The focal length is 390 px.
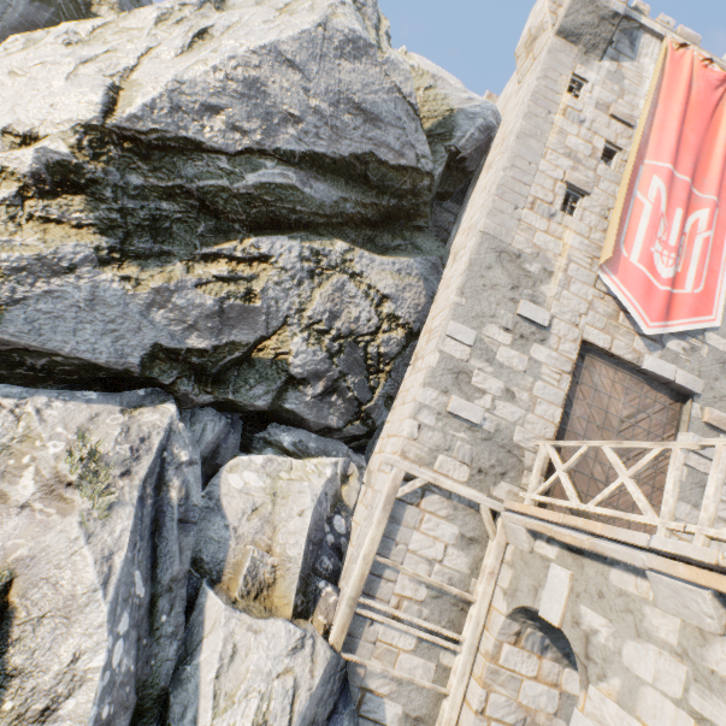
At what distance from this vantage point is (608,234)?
9051 millimetres

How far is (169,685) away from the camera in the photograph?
5053 mm

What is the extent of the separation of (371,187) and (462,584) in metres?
9.31

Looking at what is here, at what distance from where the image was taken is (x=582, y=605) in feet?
16.9

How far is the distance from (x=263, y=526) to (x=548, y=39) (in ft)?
46.0

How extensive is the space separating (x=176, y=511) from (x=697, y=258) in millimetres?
12629

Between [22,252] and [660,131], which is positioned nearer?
[22,252]

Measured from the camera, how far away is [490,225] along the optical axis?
8712 mm

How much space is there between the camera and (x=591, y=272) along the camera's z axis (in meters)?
9.02

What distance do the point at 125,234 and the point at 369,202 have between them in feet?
18.7

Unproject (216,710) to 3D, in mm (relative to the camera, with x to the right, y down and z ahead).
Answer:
(-1848, 4369, 4759)

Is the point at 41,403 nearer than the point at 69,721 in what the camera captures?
No

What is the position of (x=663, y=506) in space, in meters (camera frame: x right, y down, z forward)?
(3.45, 1.65, 4.46)

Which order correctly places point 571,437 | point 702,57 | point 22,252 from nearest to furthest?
point 22,252
point 571,437
point 702,57

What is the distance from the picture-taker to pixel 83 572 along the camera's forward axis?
4.55 meters

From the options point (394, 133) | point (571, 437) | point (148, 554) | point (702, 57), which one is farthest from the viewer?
point (702, 57)

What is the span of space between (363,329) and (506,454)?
4105 millimetres

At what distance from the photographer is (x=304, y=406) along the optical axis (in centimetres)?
828

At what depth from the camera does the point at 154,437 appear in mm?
6283

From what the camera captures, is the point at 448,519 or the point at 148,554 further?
the point at 448,519

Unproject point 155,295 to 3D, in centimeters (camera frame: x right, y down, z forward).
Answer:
(-370, -120, 683)

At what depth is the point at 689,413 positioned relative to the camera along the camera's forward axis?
878cm

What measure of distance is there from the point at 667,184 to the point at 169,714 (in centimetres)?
1422
